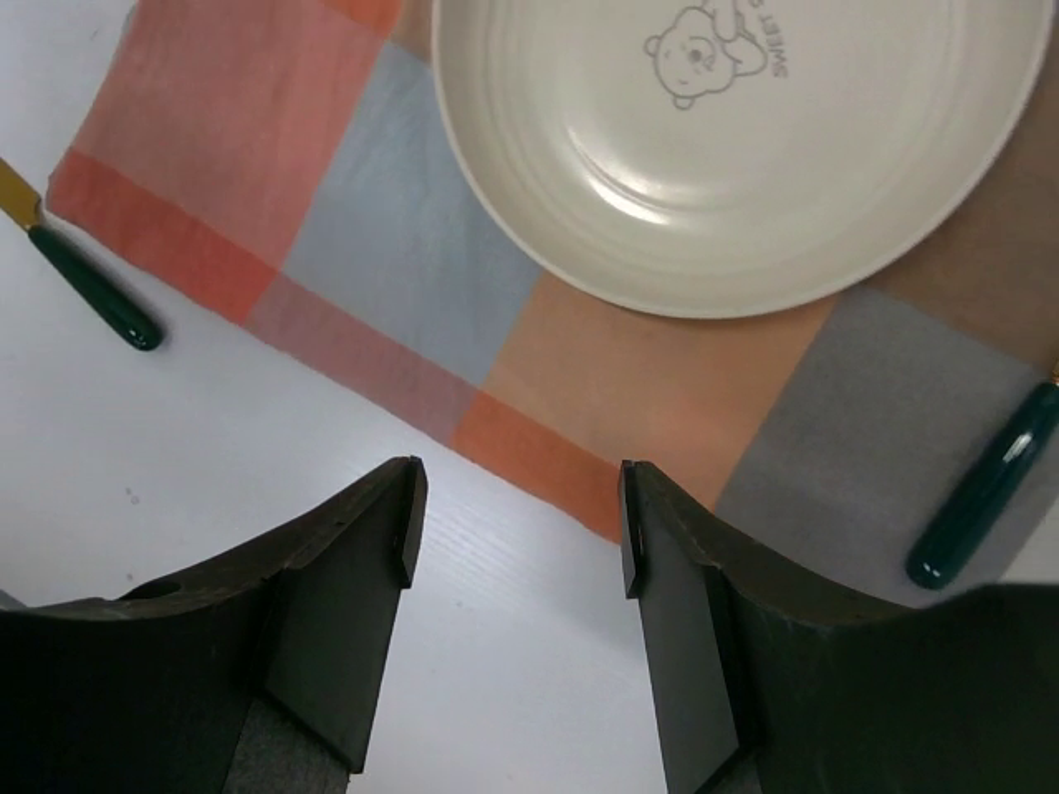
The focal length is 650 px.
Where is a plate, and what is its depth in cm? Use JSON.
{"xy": [712, 157], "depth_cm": 23.7}
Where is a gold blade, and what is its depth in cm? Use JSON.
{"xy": [20, 199], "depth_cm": 30.1}
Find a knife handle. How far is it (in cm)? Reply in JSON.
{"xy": [105, 296], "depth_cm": 28.9}
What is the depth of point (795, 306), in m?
0.236
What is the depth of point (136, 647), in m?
0.051
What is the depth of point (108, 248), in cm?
28.6
